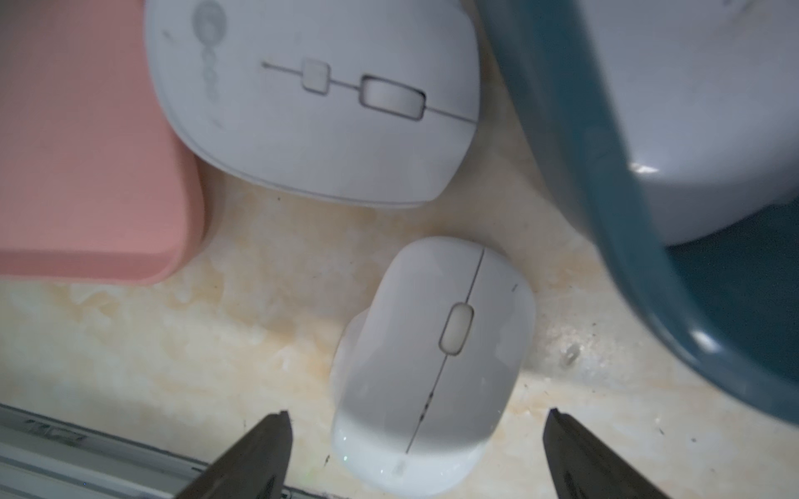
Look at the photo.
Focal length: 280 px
Query: Estimate the distance from the fingertips to the white mouse at (431, 352).
Result: approx. 1.0in
Query: Camera view: the pink tray at (101, 194) left or right of the gripper?
Result: left
